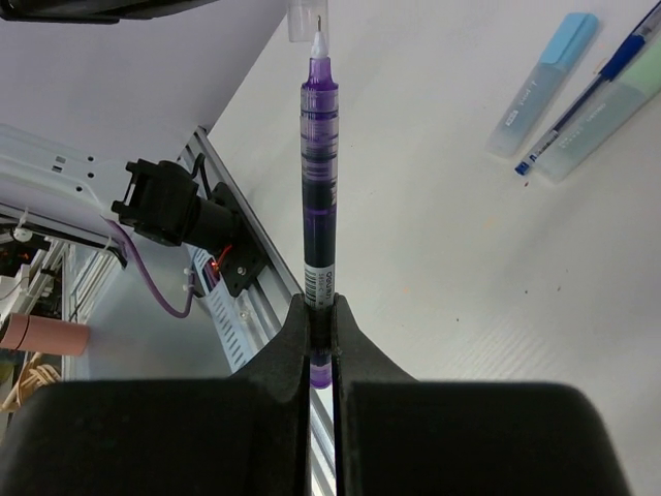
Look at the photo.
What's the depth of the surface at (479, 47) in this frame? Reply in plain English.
It's roughly 36.8 cm from the lens.
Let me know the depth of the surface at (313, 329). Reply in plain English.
It's about 12.6 cm away.
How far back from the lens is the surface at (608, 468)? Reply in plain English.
Roughly 3.0 cm.
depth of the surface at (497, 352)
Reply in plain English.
I'd estimate 27.6 cm.
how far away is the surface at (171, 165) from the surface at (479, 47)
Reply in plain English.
They're about 34.8 cm apart.
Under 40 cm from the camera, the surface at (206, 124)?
no
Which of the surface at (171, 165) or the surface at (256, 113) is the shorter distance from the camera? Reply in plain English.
That's the surface at (171, 165).
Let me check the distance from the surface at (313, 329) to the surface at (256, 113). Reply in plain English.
I'd say 55.8 cm.
